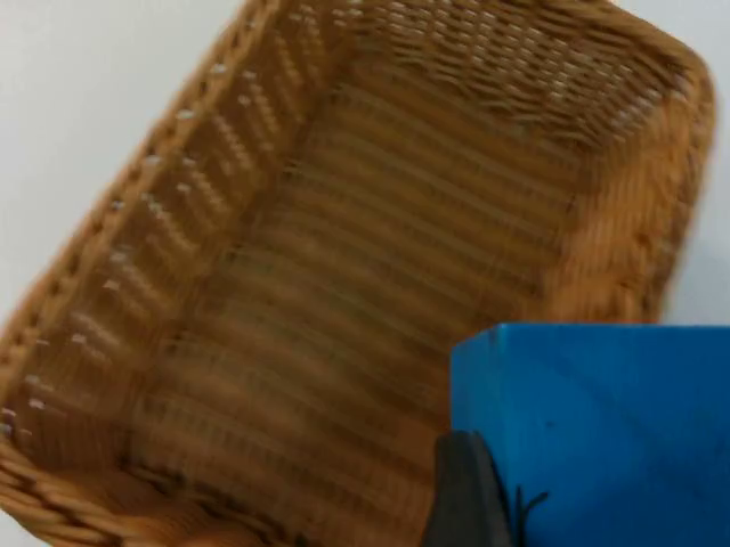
Find the real distance, not the image one, between pixel x=444, y=153 and the blue cube at x=593, y=433.
1) 24.9 centimetres
2) 45.8 centimetres
Answer:
1
The blue cube at x=593, y=433 is less than 5.2 centimetres from camera, true?
1) No
2) Yes
Answer:
1
Pixel x=444, y=153 nearer to the lens than pixel x=268, y=37?
1) No
2) Yes
Answer:
1
Depth difference? pixel x=154, y=39 vs. pixel x=244, y=319.
1) 6.2 centimetres
2) 12.5 centimetres
Answer:
1
Estimate how far from the lens pixel x=185, y=222 is.
1) 27.6 centimetres
2) 58.4 centimetres
3) 123.6 centimetres
4) 261.7 centimetres
Answer:
1
What's the camera's distance to pixel x=618, y=440?
1) 36.5 centimetres
2) 10.1 centimetres
3) 15.5 centimetres
4) 23.8 centimetres
Answer:
2
Find the distance between pixel x=517, y=70 and pixel x=185, y=222.
1) 17.7 centimetres
2) 10.7 centimetres
3) 29.3 centimetres
4) 48.5 centimetres
Answer:
1
What depth does the camera see pixel x=517, y=70 at?
1) 23.8 centimetres
2) 33.8 centimetres
Answer:
2
